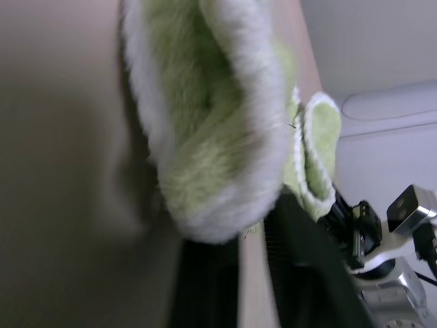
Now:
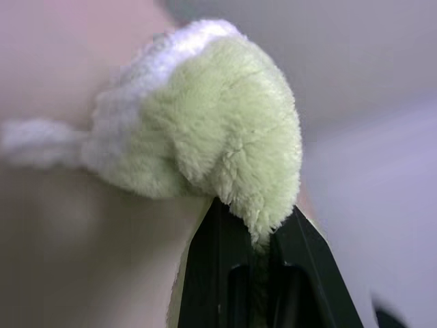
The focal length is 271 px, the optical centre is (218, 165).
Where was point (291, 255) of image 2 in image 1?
on the gripper
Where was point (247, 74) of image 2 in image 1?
moved
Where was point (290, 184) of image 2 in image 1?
moved
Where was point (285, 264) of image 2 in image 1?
on the gripper
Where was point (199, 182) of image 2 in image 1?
moved
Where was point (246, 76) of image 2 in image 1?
moved
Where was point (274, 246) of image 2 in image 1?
on the gripper
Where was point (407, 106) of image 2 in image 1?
out of view
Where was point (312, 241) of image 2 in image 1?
on the gripper
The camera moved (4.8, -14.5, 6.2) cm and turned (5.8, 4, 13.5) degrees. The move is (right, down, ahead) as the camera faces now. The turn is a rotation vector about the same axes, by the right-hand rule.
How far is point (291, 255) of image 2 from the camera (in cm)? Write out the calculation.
Same point in image 1: it moves with the camera, so can't triangulate
Depth by eye ≈ 6.0 cm
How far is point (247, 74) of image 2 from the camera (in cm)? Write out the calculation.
Same point in image 1: it moved, so can't triangulate
Depth by eye ≈ 6.7 cm
